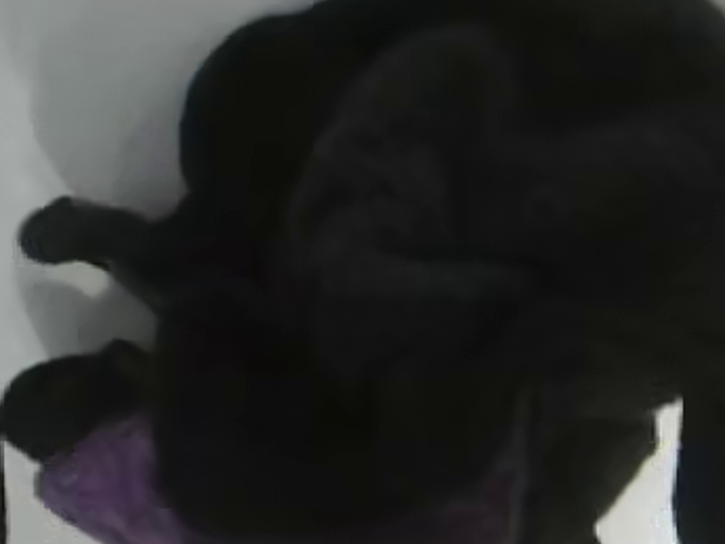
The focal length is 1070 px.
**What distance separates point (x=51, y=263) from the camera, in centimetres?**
Close to 17 centimetres.

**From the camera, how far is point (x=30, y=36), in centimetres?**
Point (x=30, y=36) sits about 16 centimetres away.

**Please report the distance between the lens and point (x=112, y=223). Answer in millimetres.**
Estimated at 167 millimetres.

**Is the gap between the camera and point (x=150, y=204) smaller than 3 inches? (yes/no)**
No.

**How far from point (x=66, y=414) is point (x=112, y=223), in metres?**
Around 0.03 metres, point to point.

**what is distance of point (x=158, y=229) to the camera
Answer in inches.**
About 6 inches from the camera.

